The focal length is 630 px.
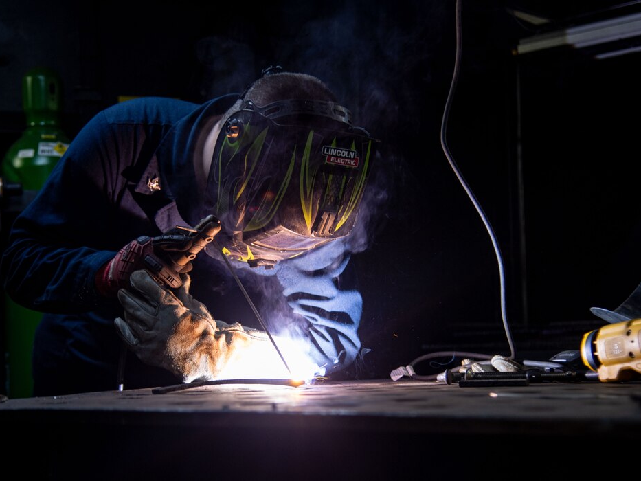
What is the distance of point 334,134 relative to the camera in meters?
1.44

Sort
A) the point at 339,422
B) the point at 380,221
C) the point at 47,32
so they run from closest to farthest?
1. the point at 339,422
2. the point at 380,221
3. the point at 47,32

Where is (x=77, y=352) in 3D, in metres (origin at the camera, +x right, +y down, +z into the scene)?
(-0.72, 0.33, 1.85)

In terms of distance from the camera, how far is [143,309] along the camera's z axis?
1.53 m

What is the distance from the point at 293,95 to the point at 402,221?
0.78 m

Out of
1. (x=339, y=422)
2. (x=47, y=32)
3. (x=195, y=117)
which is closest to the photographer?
(x=339, y=422)

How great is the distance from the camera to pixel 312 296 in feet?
6.31

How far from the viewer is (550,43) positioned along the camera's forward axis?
216cm

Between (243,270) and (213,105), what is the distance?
0.61 m

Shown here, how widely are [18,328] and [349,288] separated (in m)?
1.26

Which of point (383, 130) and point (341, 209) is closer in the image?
point (341, 209)

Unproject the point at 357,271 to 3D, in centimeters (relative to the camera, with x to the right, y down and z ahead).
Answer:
(13, 10, 215)

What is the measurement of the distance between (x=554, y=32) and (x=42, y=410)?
200 cm

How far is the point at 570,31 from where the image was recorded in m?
2.10

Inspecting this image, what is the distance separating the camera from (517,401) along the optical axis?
68cm

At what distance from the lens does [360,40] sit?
2.18 meters

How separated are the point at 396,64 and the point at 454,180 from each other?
450 mm

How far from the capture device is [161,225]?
190cm

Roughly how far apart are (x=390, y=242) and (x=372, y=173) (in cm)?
24

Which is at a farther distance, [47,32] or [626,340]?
[47,32]

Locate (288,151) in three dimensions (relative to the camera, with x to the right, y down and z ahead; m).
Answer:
(-0.07, -0.20, 1.42)

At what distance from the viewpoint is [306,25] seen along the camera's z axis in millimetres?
2234

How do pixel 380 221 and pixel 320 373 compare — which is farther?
pixel 380 221
